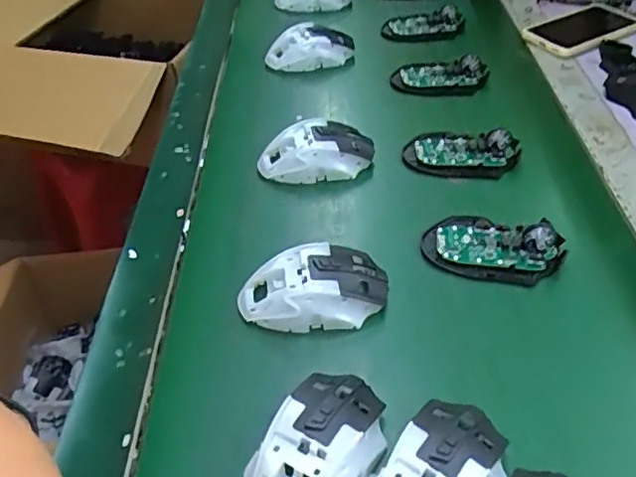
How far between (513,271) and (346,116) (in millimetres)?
281

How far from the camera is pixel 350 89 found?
72.5 cm

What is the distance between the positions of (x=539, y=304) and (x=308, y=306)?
0.188m

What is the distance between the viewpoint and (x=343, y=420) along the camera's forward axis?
14.40 inches

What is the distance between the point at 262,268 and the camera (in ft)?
1.547

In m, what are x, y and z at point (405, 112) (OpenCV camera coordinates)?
(0.101, -0.144, 0.678)

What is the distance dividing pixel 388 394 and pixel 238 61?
50.0cm

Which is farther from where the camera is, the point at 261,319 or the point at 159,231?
the point at 159,231

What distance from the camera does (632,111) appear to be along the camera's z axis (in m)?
0.664

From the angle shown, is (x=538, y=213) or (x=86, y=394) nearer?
(x=86, y=394)

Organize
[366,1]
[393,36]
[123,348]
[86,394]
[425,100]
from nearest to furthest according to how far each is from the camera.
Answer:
[86,394], [123,348], [425,100], [393,36], [366,1]

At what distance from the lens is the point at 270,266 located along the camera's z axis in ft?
1.544

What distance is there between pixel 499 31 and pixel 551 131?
25.0 cm

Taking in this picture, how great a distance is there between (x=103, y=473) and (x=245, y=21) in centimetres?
66.7

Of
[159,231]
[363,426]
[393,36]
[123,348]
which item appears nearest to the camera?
[363,426]

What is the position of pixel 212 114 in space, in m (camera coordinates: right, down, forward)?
(-0.120, -0.141, 0.674)

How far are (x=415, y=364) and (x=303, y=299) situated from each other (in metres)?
0.095

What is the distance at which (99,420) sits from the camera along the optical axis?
0.394 meters

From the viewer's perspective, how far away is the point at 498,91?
70.7 centimetres

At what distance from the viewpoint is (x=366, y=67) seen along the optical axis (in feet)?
2.517

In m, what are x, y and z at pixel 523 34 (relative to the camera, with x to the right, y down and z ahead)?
(0.275, -0.273, 0.793)

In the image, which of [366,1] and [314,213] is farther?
[366,1]

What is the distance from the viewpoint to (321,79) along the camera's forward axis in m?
0.738
